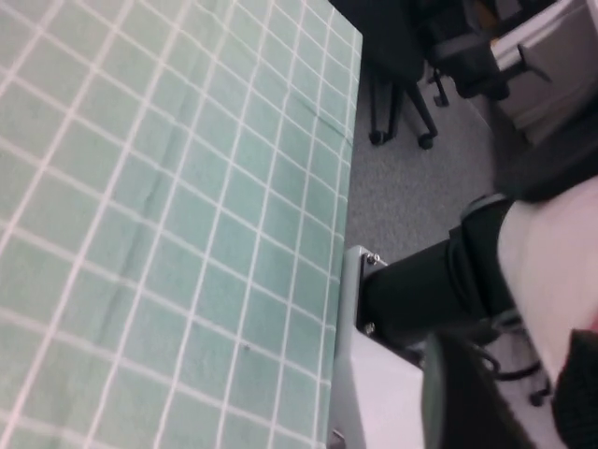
Compute the norm of the vector from the grid mat at pixel (141, 234) to the surface at (111, 354). Answer in a sentence.
Answer:
In the real scene, the grid mat at pixel (141, 234) and the surface at (111, 354) are separated by 6.9 centimeters, point to point.
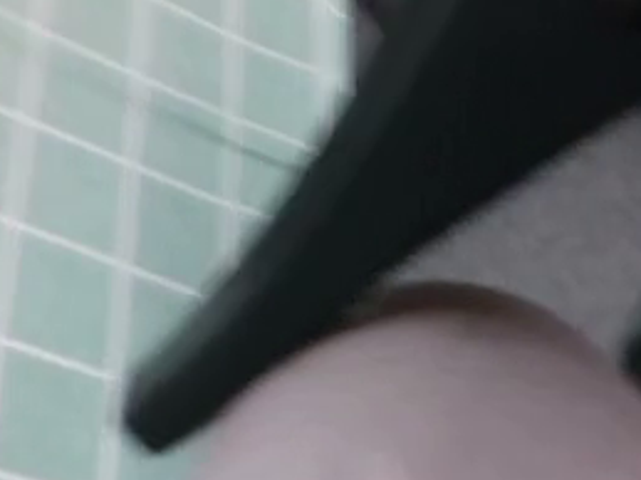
Compute the norm of the vector from the surface at (142, 337) to the surface at (11, 115). Answer in a sentence.
Answer:
In the real scene, the surface at (142, 337) and the surface at (11, 115) are separated by 7.5 centimeters, point to point.
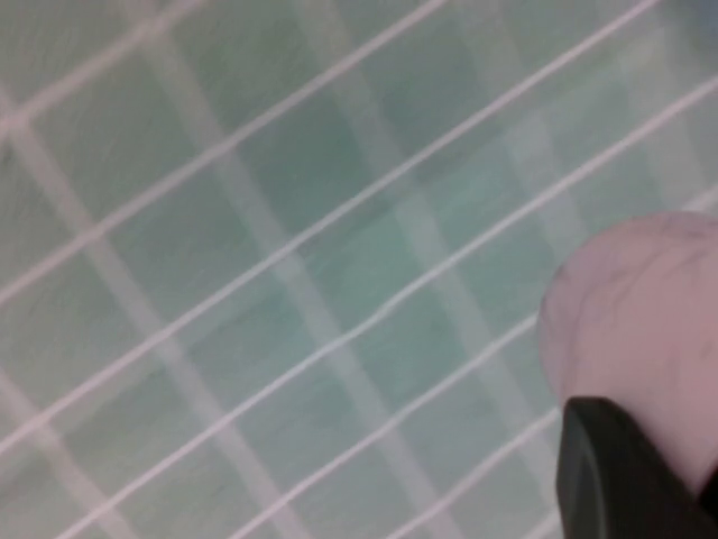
Compute the norm of the vector from the surface at (90, 76) to the surface at (635, 512). Answer in a sentence.
Answer:
In the real scene, the surface at (90, 76) and the surface at (635, 512) are separated by 24.0 centimeters, point to point.
